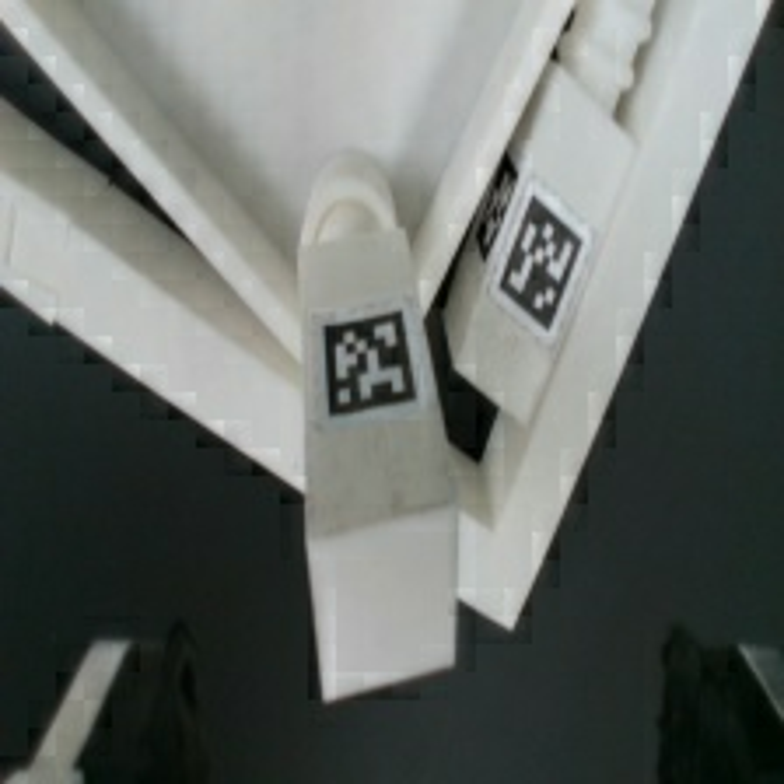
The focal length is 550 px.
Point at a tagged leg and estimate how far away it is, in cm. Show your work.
Position in the image: (379, 439)
Endpoints: (306, 429), (442, 426)
Size in the image = √((442 - 306)² + (429 - 426)²) = 136 px
Physical size ≈ 3.0 cm
Depth = focal length · physical size / size in the image = 550 · 3.0 / 136 = 12.1 cm
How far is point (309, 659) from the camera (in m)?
0.247
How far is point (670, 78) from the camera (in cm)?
16.8
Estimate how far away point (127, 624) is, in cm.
23.7
